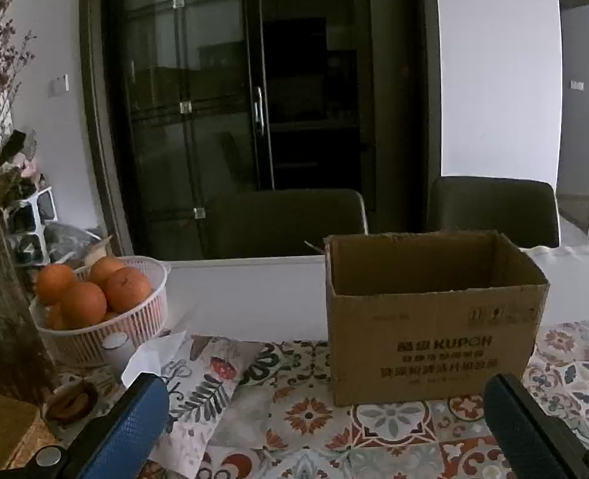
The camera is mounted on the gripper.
<question>Find the real distance, not the image one, between pixel <142, 246> and pixel <349, 17>.</question>
<answer>1.51m.</answer>
<question>Pixel <520, 112> and pixel <145, 73>: distance?</question>
<answer>1.70m.</answer>
<question>Can you tell me whether pixel <496, 92> or pixel <250, 132> is closer to the camera?</question>
<answer>Pixel <496, 92>.</answer>
<question>What's the distance from my viewpoint to pixel <520, 112>?</question>
<answer>1.39m.</answer>
